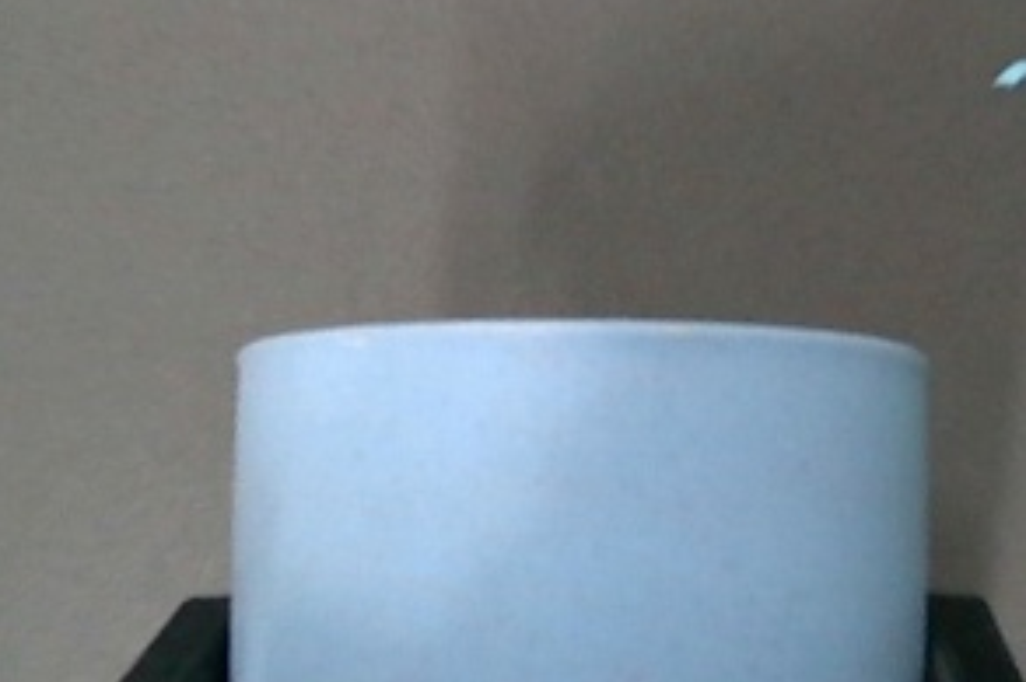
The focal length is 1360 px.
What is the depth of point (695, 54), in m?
0.23
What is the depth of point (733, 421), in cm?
11.5
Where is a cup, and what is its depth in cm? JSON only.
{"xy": [579, 582], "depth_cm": 11.1}
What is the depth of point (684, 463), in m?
0.11
